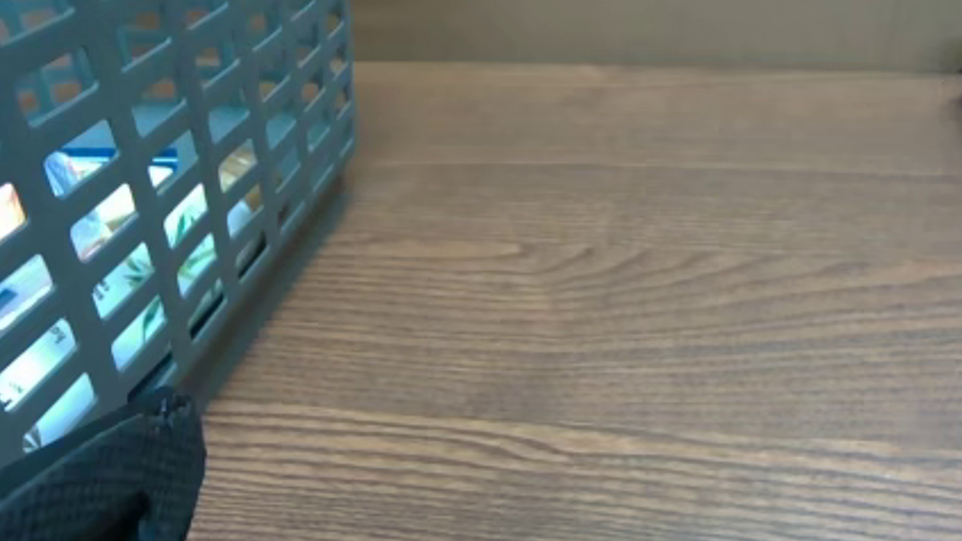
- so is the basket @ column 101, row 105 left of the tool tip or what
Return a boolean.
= True
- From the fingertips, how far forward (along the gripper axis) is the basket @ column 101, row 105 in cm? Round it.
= 12
